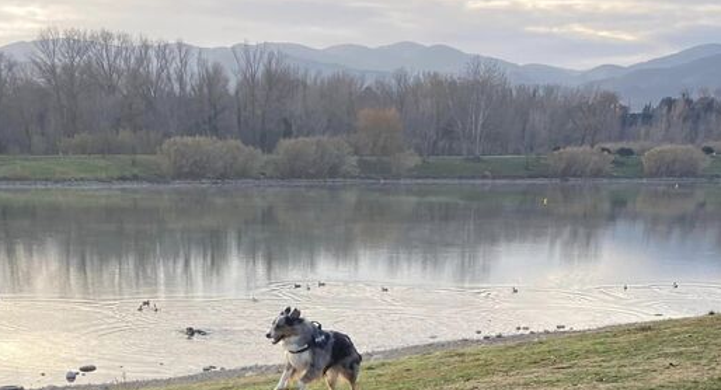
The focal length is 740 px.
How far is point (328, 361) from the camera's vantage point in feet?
32.4

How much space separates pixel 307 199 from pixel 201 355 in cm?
4879

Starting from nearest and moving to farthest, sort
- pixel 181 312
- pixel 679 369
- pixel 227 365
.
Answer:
1. pixel 679 369
2. pixel 227 365
3. pixel 181 312

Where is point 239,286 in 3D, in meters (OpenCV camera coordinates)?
(-4.79, 3.62, 28.81)

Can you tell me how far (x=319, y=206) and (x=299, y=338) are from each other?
2042 inches

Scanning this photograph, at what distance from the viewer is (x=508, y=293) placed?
29.4m

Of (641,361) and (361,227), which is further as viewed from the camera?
(361,227)

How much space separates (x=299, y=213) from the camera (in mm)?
55433

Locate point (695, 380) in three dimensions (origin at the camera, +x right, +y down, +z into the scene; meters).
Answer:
(4.54, 2.54, 10.38)

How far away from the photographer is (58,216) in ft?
165

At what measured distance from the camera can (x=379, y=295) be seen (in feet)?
92.7

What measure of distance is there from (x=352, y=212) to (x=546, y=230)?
15385 mm

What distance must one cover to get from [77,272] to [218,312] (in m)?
9.11

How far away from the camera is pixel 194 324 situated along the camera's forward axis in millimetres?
23030

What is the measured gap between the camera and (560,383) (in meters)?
11.1

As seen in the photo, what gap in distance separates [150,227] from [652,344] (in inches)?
1409

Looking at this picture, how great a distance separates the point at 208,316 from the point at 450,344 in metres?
8.23

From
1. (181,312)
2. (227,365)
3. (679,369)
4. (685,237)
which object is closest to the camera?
(679,369)

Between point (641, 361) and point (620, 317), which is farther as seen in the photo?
point (620, 317)

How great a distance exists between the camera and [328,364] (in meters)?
9.90

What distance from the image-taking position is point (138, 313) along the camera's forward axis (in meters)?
24.1

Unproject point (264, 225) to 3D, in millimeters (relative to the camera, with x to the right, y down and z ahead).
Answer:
(-6263, 1967, 47829)

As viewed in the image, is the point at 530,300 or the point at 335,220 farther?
the point at 335,220
